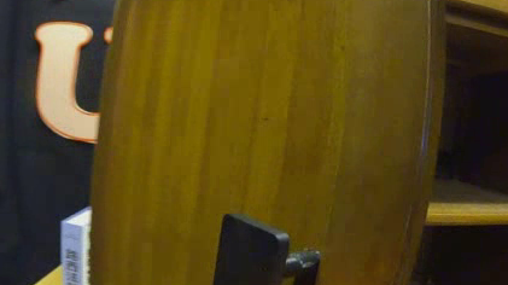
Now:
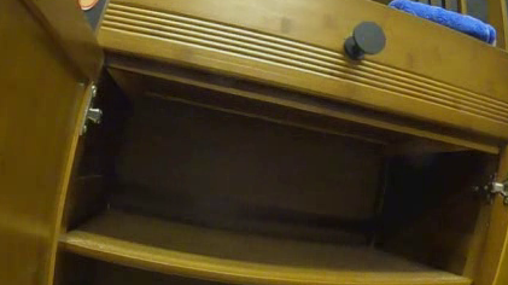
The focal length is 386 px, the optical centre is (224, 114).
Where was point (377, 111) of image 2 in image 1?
[455, 7]
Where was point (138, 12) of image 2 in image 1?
out of view
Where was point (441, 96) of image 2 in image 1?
out of view
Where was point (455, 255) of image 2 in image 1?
out of view
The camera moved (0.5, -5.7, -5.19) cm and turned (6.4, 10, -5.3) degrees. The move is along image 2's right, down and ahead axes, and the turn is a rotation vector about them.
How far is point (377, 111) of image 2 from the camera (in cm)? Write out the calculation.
Same point in image 1: (455, 7)
Lens distortion: too large to triangulate
Estimated depth ~ 41.5 cm
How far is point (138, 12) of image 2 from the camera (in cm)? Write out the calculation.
Same point in image 1: out of view, so can't triangulate
Estimated depth ~ 39.4 cm
